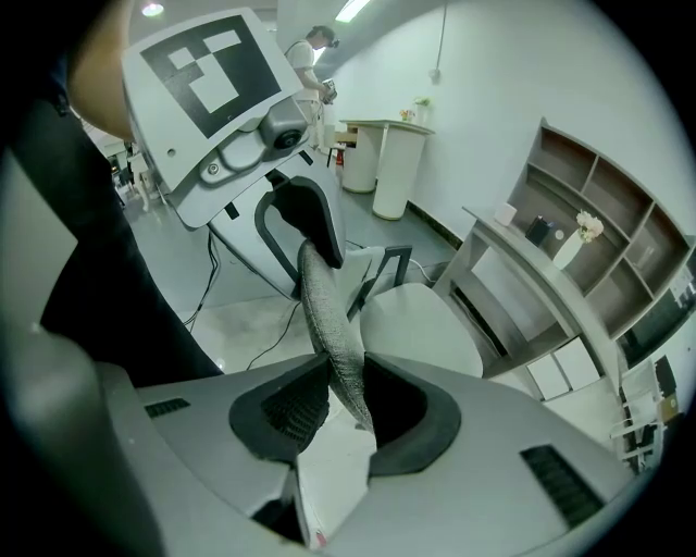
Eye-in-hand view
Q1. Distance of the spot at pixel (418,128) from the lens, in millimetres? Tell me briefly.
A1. The camera is separated from the spot at pixel (418,128) by 784 millimetres.

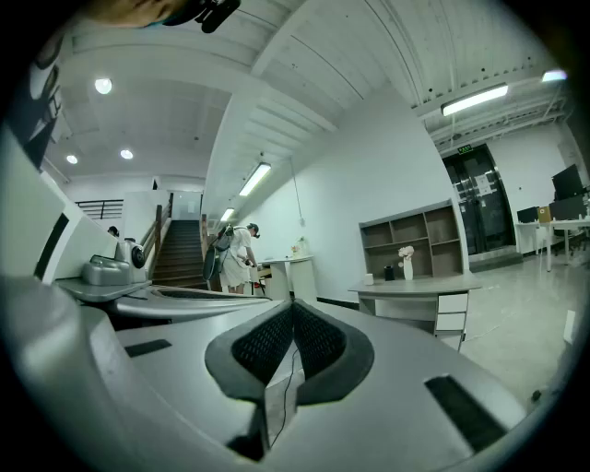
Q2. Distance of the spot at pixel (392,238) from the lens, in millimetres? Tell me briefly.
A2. The camera is separated from the spot at pixel (392,238) by 1169 millimetres.

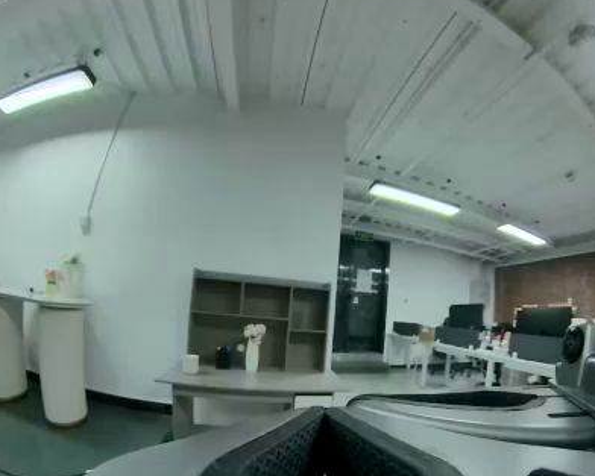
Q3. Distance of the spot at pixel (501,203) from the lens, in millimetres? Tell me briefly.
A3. The camera is separated from the spot at pixel (501,203) by 2692 millimetres.

